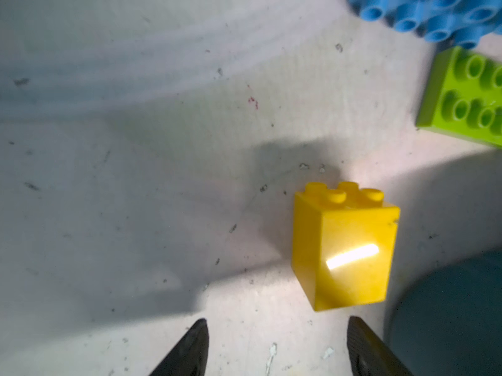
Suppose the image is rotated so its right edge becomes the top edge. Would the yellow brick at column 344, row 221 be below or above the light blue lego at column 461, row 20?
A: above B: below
B: below
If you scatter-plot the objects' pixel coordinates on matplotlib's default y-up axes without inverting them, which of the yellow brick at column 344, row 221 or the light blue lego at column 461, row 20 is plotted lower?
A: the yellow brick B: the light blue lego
B: the light blue lego
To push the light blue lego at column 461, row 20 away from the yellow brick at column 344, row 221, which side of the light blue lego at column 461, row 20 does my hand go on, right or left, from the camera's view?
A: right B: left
B: left
